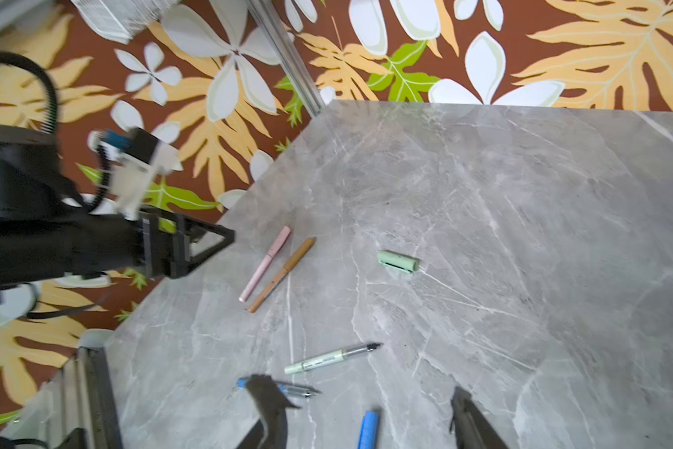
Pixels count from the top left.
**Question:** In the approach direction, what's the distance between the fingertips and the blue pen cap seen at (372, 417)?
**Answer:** Approx. 5.0 in.

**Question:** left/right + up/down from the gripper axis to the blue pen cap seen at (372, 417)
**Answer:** 0.3 in to the right, 7.1 in down.

